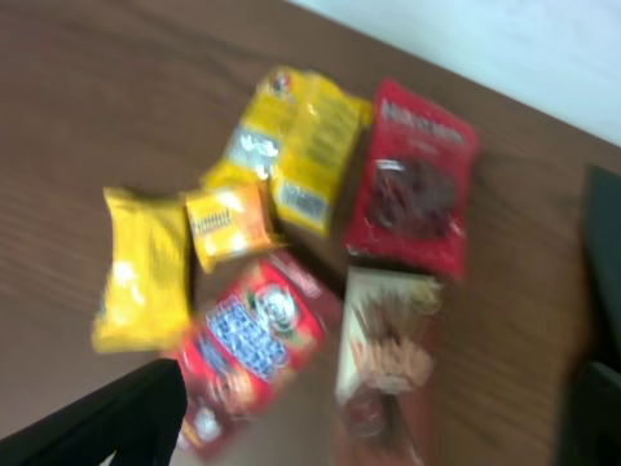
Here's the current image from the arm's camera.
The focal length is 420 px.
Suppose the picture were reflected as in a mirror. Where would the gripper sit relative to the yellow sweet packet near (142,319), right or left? Left
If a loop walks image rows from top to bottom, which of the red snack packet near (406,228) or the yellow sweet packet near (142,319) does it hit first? The red snack packet
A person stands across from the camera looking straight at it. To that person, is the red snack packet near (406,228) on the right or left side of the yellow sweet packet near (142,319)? Left
